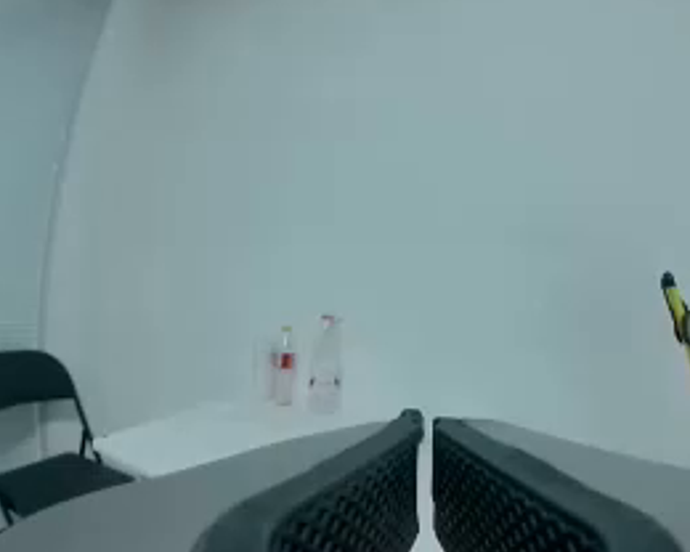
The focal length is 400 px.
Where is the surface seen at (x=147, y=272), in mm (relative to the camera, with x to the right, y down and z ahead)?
(-794, -4, 1583)

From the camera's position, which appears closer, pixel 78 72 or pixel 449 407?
pixel 449 407

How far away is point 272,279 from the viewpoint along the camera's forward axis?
135.5 centimetres

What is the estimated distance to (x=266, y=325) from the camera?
4.426ft

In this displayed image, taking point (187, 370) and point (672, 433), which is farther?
point (187, 370)

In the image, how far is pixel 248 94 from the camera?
1.469 m

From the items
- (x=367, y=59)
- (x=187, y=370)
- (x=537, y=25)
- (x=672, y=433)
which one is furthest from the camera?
(x=187, y=370)

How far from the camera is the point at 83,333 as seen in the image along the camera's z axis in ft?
5.390

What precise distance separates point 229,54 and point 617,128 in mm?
1513

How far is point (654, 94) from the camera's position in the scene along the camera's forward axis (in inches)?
35.55

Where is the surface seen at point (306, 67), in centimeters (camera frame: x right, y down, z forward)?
(-16.4, -76.7, 137.7)

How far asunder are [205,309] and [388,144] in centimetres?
86.6

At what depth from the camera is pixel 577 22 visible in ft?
3.282

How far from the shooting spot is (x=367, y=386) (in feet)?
3.954

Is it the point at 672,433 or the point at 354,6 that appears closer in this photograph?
the point at 672,433

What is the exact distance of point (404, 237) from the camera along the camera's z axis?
3.892 feet

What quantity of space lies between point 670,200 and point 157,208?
1.823m

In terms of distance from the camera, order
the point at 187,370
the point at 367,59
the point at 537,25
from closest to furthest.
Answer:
the point at 537,25 < the point at 367,59 < the point at 187,370

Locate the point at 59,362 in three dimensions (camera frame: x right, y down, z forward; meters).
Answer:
(-1.147, 0.364, 1.500)

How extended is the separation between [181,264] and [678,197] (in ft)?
5.540

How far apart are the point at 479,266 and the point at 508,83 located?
1.944ft

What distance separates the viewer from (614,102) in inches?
37.51

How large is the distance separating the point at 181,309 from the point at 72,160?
790 millimetres
